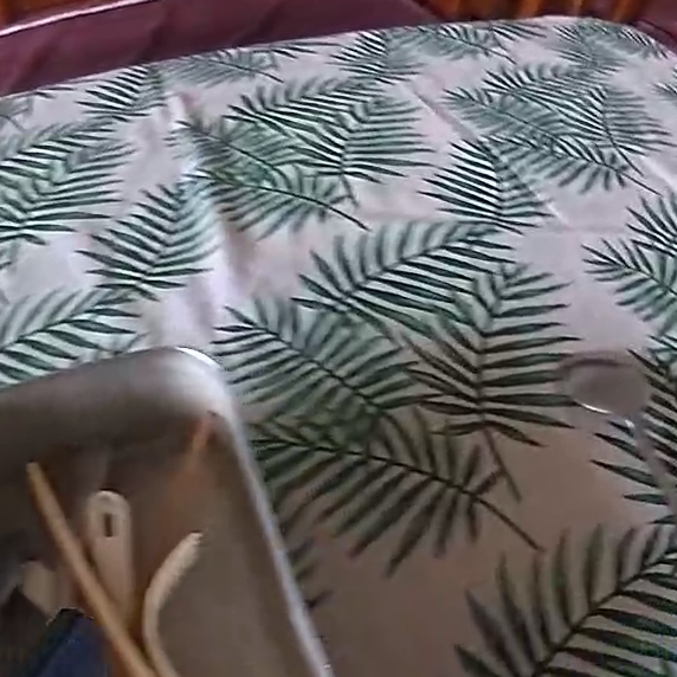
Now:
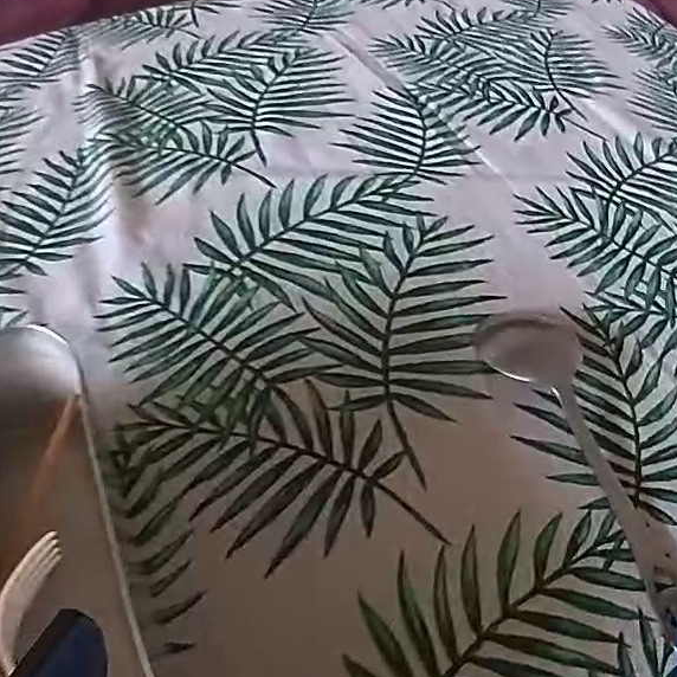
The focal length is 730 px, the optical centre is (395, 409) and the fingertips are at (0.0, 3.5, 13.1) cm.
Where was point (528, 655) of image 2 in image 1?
[611, 646]
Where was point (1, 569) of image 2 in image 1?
[143, 567]
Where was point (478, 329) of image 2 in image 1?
[559, 366]
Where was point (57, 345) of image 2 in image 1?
[201, 366]
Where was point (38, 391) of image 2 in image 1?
[177, 407]
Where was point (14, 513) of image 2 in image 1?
[152, 516]
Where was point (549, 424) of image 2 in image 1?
[623, 451]
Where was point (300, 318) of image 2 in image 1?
[402, 352]
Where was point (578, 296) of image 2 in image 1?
[642, 339]
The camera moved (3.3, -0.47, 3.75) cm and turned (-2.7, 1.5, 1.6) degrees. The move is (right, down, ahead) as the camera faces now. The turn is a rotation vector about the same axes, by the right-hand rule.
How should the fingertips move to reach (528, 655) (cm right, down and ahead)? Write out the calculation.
Same point in image 1: (611, 646)
Lens distortion: too large to triangulate
Depth: about 22.0 cm
Right of the camera: about 4.2 cm
Down from the camera: about 7.8 cm
Offset = (right, down, depth) - fingertips = (4.2, 7.8, 22.0) - (0.0, 3.5, 13.1) = (4.2, 4.3, 8.9) cm
Between the fingers? no
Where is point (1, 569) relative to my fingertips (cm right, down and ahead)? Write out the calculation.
Same point in image 1: (143, 567)
Lens distortion: too large to triangulate
Depth: about 21.5 cm
Right of the camera: about -13.2 cm
Down from the camera: about 5.4 cm
Offset = (right, down, depth) - fingertips = (-13.2, 5.4, 21.5) - (0.0, 3.5, 13.1) = (-13.2, 1.9, 8.4) cm
Between the fingers? no
